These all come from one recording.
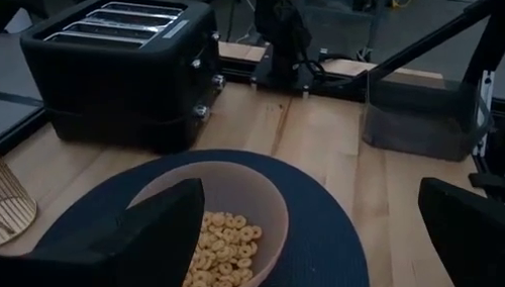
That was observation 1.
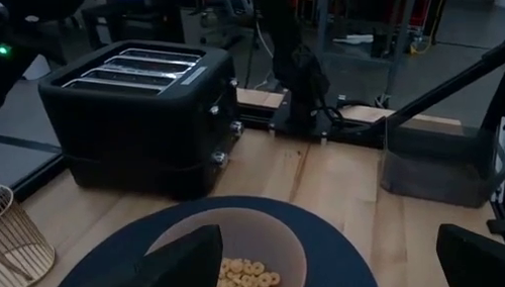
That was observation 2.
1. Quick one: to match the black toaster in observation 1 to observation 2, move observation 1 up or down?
down
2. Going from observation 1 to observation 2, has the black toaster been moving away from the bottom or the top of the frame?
the top
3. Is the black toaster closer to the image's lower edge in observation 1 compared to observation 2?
no
